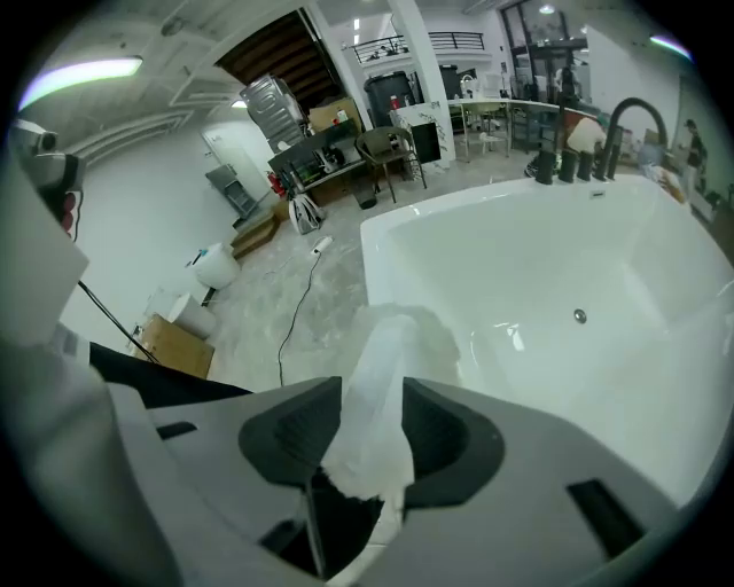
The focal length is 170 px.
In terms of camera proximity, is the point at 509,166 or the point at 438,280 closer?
the point at 438,280

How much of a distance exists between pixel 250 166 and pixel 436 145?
4246mm

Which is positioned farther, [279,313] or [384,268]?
[279,313]

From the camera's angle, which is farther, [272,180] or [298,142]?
[272,180]

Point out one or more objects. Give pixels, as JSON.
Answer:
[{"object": "bathtub", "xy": [552, 265]}]

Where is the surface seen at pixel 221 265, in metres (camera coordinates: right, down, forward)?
(-1.871, -0.357, 1.766)

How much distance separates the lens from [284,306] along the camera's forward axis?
4.084 feet

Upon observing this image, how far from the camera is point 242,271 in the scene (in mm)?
2006

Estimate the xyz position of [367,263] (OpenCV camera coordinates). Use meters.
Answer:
(-0.006, -0.055, 0.304)

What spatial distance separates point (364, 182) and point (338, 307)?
1.73 m

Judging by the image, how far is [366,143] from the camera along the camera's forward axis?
1417mm

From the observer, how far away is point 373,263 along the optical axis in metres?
0.30

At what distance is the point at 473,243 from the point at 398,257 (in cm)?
20.0

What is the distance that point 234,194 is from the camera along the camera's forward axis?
7.940 ft

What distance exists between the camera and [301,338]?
1.01m

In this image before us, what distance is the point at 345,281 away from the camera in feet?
3.81

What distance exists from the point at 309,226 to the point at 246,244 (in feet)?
4.42

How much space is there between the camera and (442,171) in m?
1.71
